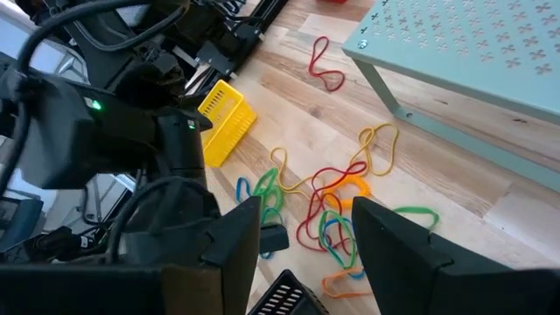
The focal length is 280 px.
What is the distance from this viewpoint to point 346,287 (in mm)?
317

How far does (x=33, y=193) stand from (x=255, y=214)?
3837 millimetres

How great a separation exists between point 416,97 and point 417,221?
158mm

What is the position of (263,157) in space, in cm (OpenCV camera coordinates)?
(-2.8, -0.4, 48.5)

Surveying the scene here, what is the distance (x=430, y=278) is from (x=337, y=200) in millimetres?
309

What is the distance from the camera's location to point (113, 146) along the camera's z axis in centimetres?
19.0

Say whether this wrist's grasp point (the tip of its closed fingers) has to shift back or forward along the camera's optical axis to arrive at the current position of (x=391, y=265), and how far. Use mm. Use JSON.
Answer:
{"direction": "back", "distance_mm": 33}

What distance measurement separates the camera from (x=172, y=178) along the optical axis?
21.5cm

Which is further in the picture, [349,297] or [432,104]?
[432,104]

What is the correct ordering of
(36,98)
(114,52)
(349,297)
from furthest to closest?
(349,297), (114,52), (36,98)

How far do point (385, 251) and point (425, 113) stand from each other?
313 millimetres

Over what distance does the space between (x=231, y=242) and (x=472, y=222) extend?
0.285 meters

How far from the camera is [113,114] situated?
189 mm

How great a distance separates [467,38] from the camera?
19.9 cm

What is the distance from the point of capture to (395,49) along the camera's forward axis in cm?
23.4

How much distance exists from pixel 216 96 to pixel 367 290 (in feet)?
1.447

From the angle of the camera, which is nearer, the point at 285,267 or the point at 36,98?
the point at 36,98

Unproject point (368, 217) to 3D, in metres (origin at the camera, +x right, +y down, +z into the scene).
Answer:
(0.028, 0.018, 0.089)

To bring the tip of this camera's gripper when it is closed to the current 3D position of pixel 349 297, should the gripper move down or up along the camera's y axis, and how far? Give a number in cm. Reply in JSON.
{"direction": "down", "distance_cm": 13.3}

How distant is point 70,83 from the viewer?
175 mm

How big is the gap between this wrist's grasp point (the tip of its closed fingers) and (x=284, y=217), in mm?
306

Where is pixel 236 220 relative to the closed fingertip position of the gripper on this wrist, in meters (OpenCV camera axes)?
(-0.023, -0.001, -0.026)

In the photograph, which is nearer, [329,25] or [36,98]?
[36,98]

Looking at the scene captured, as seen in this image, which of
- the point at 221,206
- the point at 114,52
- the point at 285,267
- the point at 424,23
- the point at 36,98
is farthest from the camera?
the point at 221,206

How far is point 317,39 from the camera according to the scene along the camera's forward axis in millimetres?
522

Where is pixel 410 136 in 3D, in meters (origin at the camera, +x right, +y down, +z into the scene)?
(0.158, -0.027, 0.343)

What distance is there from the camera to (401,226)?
0.254 feet
